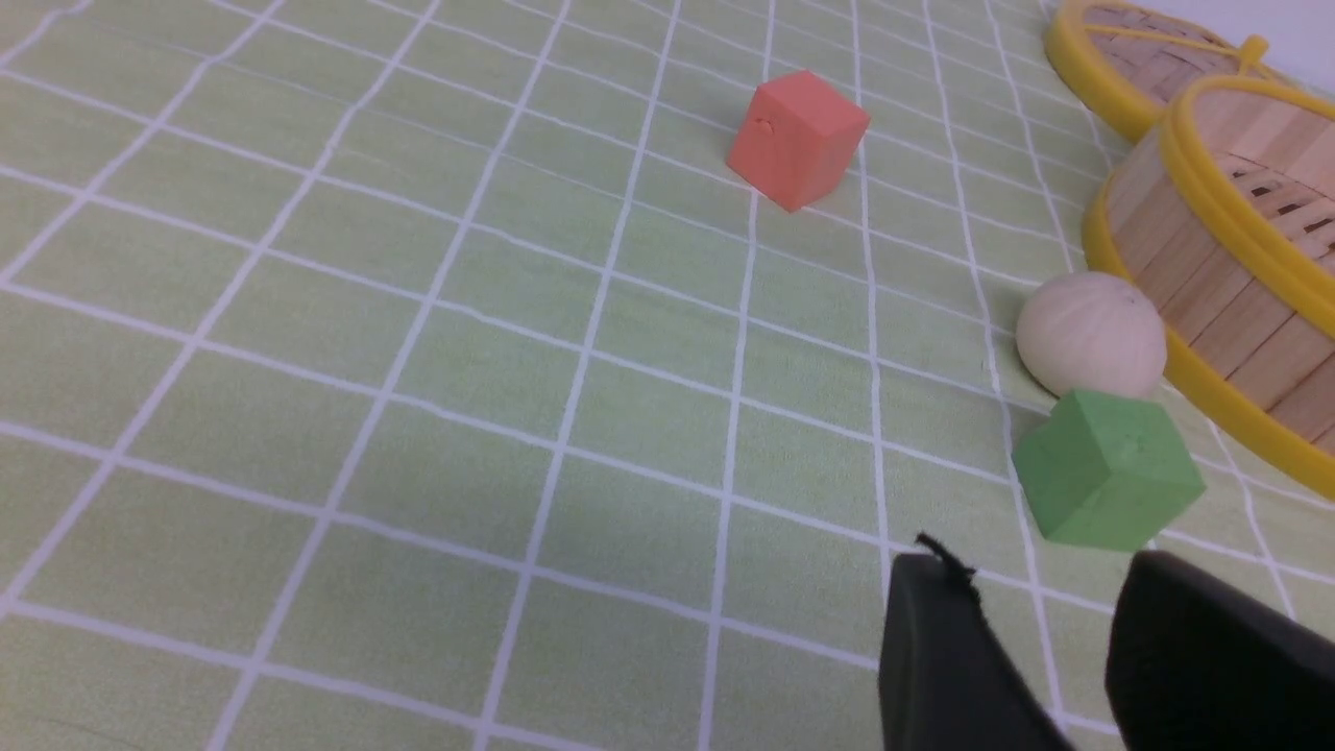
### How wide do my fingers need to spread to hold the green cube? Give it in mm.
about 53 millimeters

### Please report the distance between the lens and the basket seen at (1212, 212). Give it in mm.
about 353 millimeters

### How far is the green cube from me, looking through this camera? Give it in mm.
about 269 millimeters

